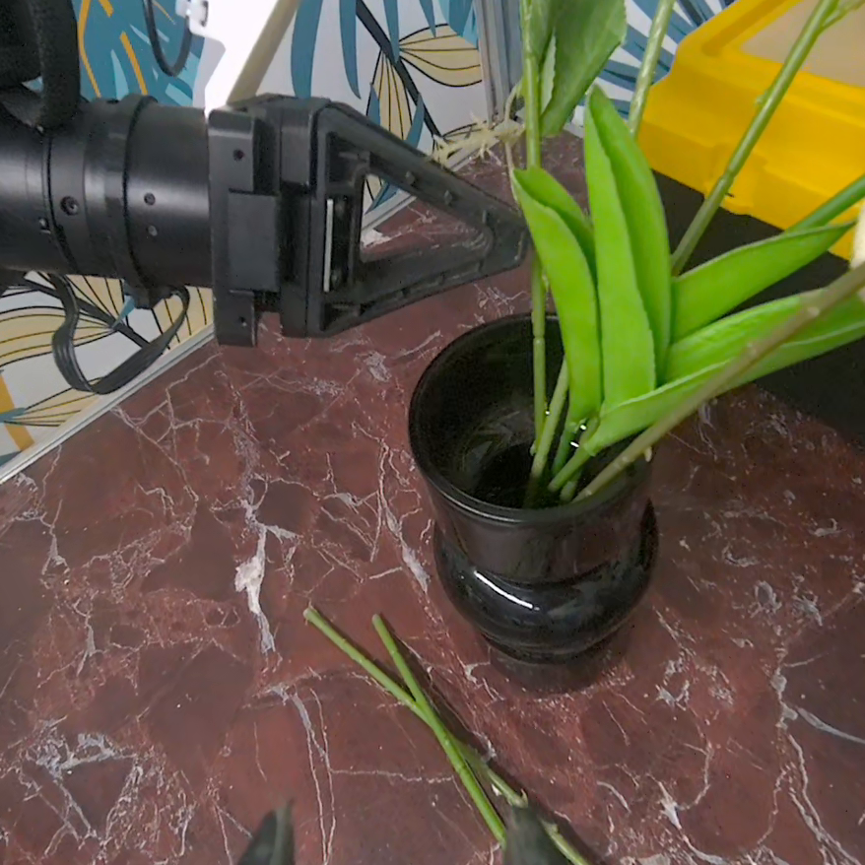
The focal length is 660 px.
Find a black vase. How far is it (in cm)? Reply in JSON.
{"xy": [544, 575], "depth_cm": 26.1}
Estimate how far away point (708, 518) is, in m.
0.399
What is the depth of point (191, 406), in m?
0.558
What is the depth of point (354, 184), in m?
0.209
